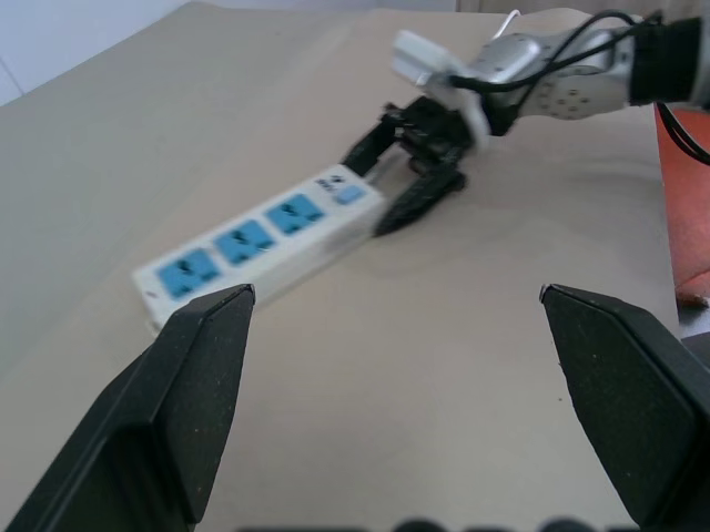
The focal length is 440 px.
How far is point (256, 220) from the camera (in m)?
0.341
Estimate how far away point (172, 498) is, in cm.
6.6
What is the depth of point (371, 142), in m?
0.378
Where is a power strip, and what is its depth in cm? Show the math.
Location: (280, 243)
Edges: (149, 312), (379, 193)
Size in pixels = sqrt((379 - 149)^2 + (312 - 193)^2) = 259 px
Actual size: about 18.9 cm
Depth = focal length * actual size / size in pixels = 440 * 18.9 / 259 = 32.1 cm
